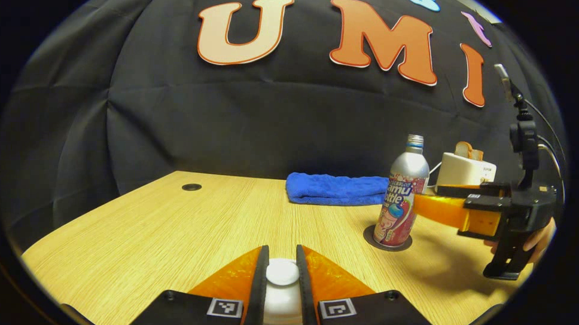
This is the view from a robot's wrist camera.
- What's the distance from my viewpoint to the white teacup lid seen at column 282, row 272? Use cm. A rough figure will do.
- roughly 11cm
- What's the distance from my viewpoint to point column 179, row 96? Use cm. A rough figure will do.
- roughly 51cm
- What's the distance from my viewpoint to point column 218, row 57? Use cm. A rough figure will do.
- roughly 48cm
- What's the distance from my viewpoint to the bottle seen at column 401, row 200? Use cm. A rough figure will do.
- roughly 24cm
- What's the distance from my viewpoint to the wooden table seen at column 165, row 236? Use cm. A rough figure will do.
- roughly 24cm
